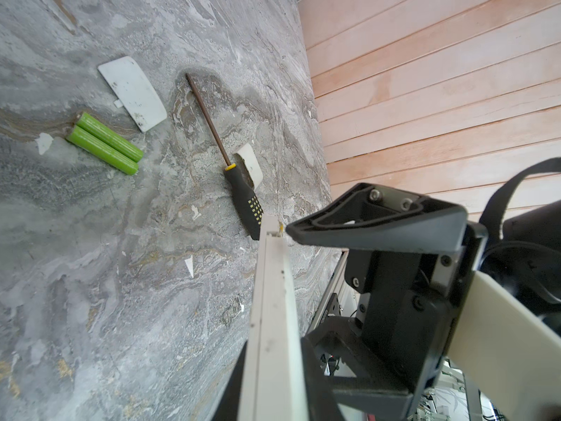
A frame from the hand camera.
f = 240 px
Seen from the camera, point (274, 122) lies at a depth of 41.9 cm.
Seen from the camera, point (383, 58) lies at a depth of 63.2 cm.
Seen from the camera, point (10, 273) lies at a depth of 12.0 cm.
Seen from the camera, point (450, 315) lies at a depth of 13.0 cm.
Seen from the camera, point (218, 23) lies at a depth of 31.1 cm.
